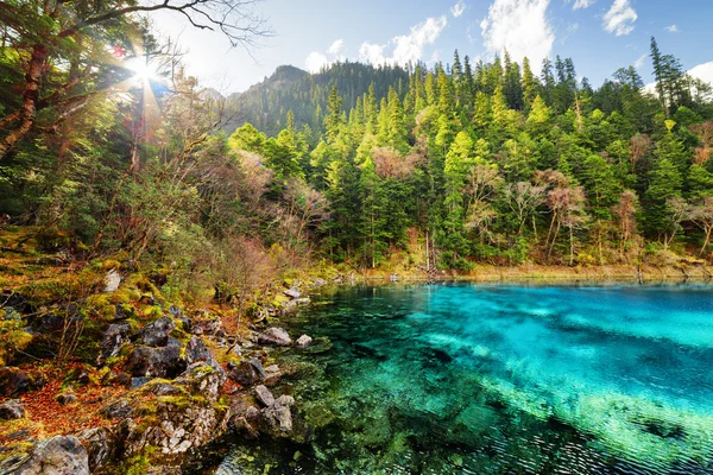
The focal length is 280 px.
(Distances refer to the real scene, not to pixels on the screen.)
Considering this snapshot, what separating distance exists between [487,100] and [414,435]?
61.2 m

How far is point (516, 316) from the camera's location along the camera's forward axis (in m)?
16.1

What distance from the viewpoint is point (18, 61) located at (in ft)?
24.4

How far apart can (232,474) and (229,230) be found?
1385cm

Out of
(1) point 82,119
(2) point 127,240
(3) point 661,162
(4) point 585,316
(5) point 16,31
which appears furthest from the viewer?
(3) point 661,162

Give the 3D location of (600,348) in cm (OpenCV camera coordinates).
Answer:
(974, 443, 1097)

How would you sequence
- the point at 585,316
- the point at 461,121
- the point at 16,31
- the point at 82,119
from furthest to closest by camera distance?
the point at 461,121 > the point at 585,316 > the point at 82,119 > the point at 16,31

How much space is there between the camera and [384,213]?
3653 cm

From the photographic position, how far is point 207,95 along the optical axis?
11.5 meters

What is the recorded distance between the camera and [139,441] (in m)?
4.41

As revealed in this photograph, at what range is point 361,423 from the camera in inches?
231

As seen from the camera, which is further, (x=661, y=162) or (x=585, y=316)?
(x=661, y=162)

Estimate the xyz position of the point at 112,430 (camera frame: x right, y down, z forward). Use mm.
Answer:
(-3821, 3022, 4305)

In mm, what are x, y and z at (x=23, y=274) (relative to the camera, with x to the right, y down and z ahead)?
(-8321, 934, 6867)

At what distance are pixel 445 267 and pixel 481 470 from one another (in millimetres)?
31486

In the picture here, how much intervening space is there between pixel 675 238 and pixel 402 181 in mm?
34264

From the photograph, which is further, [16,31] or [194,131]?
[194,131]

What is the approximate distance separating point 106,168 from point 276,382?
948cm

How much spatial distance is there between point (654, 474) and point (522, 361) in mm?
5397

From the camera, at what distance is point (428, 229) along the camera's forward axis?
37062mm

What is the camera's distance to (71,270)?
696cm

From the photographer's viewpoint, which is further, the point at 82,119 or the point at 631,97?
the point at 631,97

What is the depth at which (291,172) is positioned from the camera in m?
34.7
